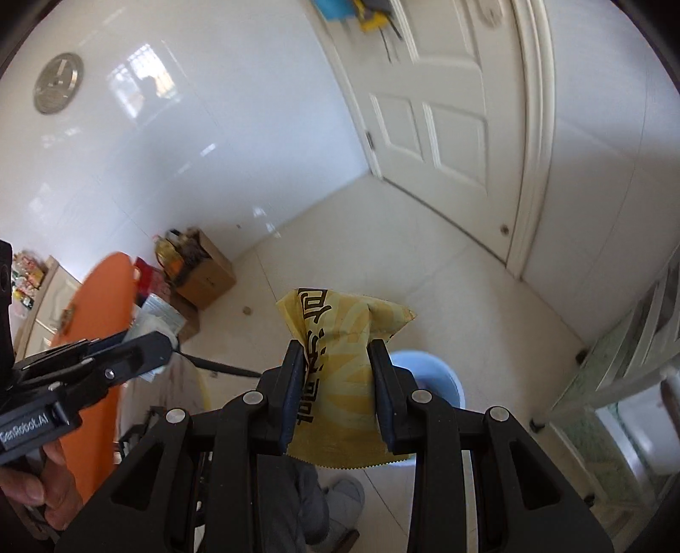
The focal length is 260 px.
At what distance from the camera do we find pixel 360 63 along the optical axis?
0.774m

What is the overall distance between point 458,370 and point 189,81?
4.899 ft

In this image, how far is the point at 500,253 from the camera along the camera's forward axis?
2.764ft

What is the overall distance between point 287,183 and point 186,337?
970 millimetres

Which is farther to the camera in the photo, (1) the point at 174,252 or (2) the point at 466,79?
(1) the point at 174,252

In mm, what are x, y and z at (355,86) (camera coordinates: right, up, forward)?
(101, 868, 937)

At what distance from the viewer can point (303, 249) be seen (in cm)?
126.9

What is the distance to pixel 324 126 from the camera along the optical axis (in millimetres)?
1168

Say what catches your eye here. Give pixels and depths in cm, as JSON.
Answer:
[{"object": "crumpled yellow snack wrapper", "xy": [340, 340], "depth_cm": 10.7}, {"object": "cardboard box", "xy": [204, 272], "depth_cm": 114.2}]

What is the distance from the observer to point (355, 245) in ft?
3.829

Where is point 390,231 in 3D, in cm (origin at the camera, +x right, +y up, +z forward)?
(25.9, 22.5, 114.7)

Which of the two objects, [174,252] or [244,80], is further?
[174,252]

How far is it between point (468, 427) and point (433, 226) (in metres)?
1.126

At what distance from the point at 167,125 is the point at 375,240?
1.078m

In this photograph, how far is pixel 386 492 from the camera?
22.05 inches

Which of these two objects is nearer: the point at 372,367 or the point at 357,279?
the point at 372,367

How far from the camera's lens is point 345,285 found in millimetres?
1058

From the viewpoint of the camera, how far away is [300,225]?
1385 mm
